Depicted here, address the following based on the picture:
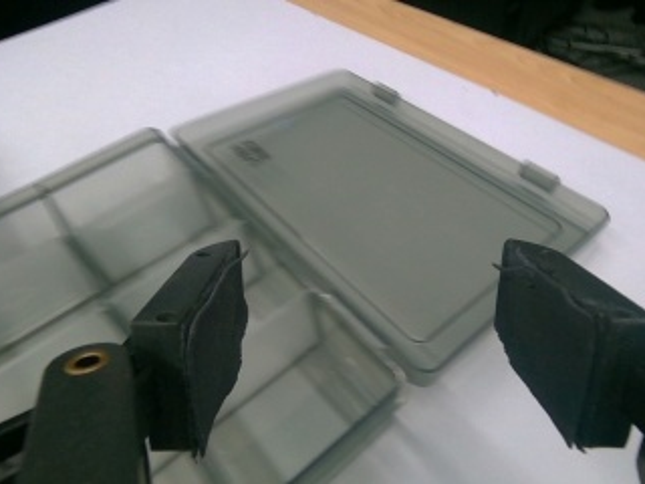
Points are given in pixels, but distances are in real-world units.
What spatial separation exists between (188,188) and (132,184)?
0.174 ft

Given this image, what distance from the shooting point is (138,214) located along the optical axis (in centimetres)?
21.3

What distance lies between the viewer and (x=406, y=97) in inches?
12.22

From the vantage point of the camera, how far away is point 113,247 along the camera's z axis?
0.21 m

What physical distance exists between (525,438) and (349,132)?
8.03 inches

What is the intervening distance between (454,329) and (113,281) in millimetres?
169

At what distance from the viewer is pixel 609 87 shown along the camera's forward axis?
12.81 inches

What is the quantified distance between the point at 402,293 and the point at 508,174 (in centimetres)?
10.4

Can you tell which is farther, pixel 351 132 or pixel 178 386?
pixel 351 132

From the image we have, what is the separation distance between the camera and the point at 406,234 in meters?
0.23

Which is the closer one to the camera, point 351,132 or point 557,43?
point 351,132

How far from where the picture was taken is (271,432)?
0.569 feet

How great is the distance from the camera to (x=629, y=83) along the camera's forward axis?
53.61 inches

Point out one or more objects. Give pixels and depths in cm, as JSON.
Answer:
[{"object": "lid", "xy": [392, 212], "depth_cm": 24.1}, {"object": "tray", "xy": [109, 251], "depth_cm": 21.4}]

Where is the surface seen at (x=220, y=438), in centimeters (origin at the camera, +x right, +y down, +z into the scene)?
(-4.0, 7.7, 17.3)

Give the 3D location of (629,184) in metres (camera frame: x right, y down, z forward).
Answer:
(0.171, -0.032, 0.237)

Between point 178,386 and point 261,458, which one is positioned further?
point 261,458

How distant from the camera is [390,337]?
7.64 inches
